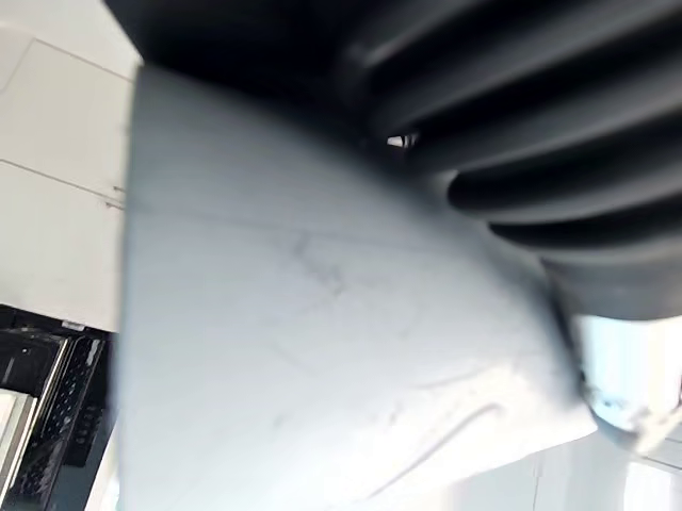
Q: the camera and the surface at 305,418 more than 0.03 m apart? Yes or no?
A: Yes.
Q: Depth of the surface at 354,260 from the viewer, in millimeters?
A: The estimated depth of the surface at 354,260 from the camera is 69 mm.
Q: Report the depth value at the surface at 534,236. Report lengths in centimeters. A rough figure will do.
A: The distance from the camera to the surface at 534,236 is 7 cm.
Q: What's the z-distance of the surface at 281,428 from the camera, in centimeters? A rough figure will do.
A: The distance between the lens and the surface at 281,428 is 6 cm.
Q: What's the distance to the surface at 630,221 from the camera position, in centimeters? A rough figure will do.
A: The depth of the surface at 630,221 is 6 cm.
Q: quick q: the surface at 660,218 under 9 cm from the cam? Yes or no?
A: Yes.
